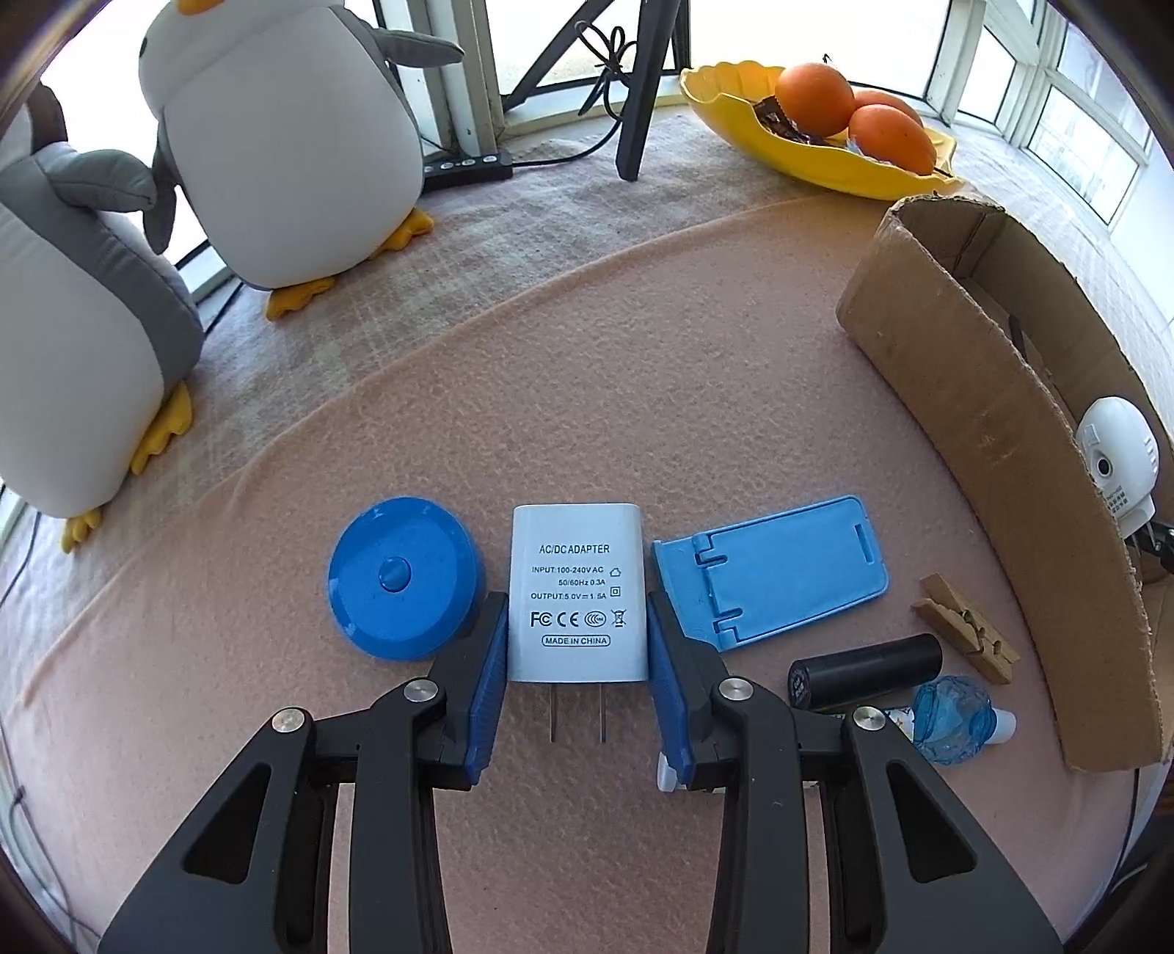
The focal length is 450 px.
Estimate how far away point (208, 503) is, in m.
0.148
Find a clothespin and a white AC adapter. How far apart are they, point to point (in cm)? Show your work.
Clothespin: at (947, 610), depth: about 10.7 cm
White AC adapter: at (577, 558), depth: about 11.1 cm
Offset across the image: about 12.4 cm
Depth offset = 11.1 - 10.7 = 0.4 cm
Total distance = sqrt(offset across the image^2 + depth offset^2) = sqrt(12.4^2 + 0.4^2) = 12.4 cm
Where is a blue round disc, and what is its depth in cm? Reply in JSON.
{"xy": [405, 577], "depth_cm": 12.0}
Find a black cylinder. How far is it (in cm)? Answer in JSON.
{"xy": [821, 684], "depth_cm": 10.2}
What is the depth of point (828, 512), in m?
0.131
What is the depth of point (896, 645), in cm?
10.5
